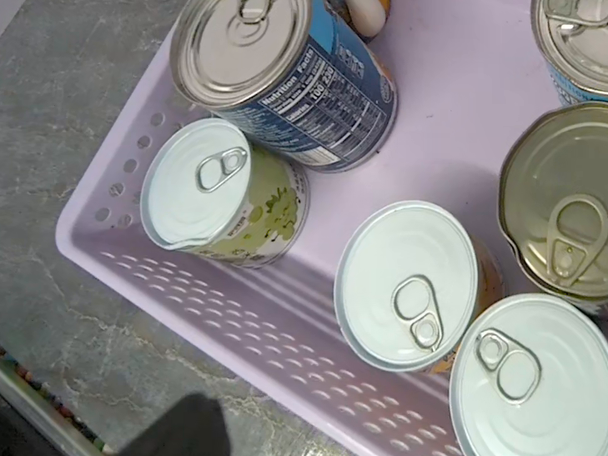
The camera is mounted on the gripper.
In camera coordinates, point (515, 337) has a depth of 244 mm.
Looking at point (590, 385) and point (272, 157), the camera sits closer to point (590, 385).
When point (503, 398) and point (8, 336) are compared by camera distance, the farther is point (8, 336).
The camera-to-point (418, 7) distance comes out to 381 mm.
